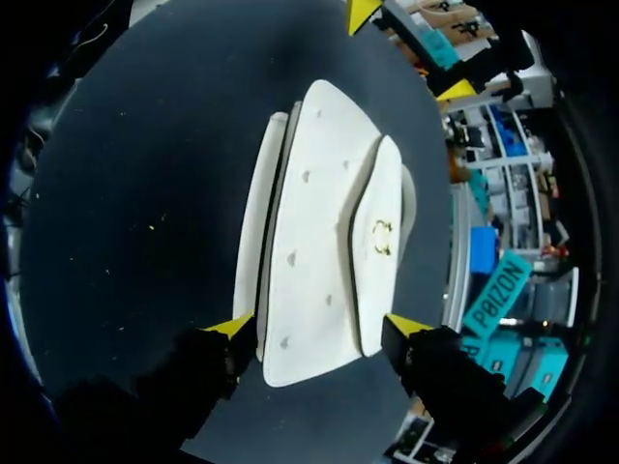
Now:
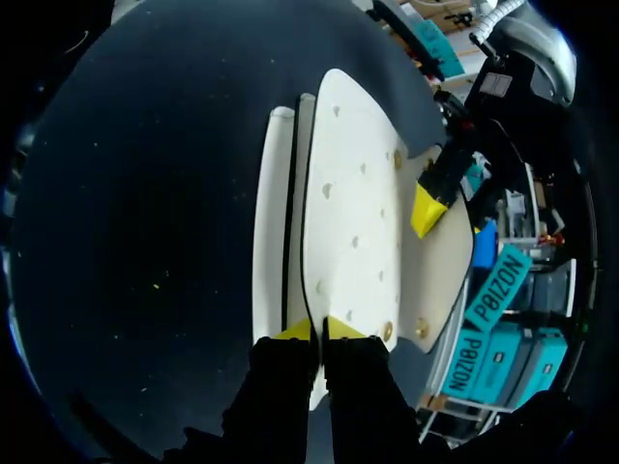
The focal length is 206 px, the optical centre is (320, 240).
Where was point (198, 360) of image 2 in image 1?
[177, 304]
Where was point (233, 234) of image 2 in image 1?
[223, 192]
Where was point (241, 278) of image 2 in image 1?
[225, 231]
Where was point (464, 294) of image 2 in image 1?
[463, 299]
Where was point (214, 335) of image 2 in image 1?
[194, 281]
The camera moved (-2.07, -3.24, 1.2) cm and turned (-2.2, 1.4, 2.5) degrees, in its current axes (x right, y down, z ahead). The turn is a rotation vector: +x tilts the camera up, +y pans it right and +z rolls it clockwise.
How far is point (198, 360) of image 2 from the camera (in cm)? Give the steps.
In image 1: (177, 304)
Lens distortion: too large to triangulate
Estimated depth ≈ 9.7 cm
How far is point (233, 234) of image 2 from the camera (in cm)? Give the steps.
In image 1: (223, 192)
Lens distortion: too large to triangulate
Estimated depth ≈ 11.7 cm
